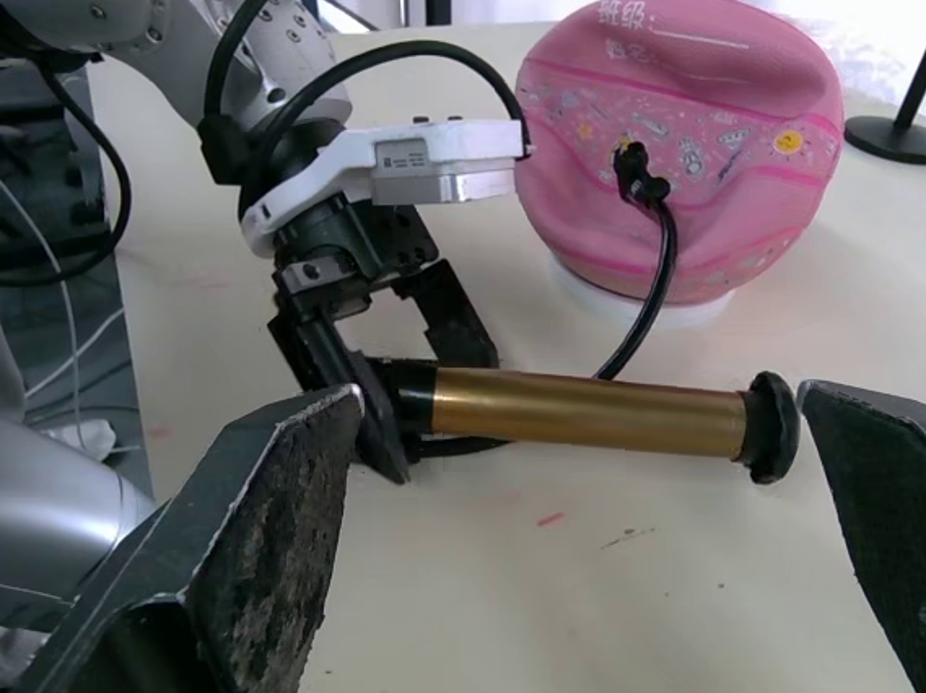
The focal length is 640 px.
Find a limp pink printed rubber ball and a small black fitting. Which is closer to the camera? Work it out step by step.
Limp pink printed rubber ball: at (728, 95), depth ~ 33.0 cm
Small black fitting: at (772, 415), depth ~ 26.8 cm
Compare the depths: 26.8 < 33.0
Closer to the camera: small black fitting
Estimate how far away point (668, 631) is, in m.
0.229
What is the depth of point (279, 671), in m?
0.070
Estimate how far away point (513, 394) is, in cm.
26.0
